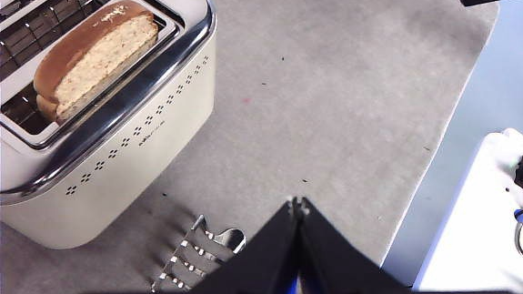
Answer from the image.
**Question:** If a grasp were aimed at the exact centre of this view, on which side of the toaster would the gripper close, left or right?
**Answer:** right

**Question:** Would the toaster have to move rightward in the picture to reach its centre?
**Answer:** yes

